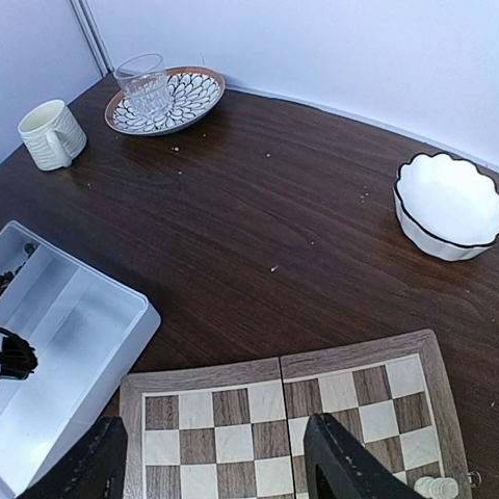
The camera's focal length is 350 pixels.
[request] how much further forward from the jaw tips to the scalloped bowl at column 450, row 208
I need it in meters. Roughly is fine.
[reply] 0.28
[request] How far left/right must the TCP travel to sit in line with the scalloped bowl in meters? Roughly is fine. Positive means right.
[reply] 0.28
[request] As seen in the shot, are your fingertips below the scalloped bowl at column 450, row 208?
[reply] yes
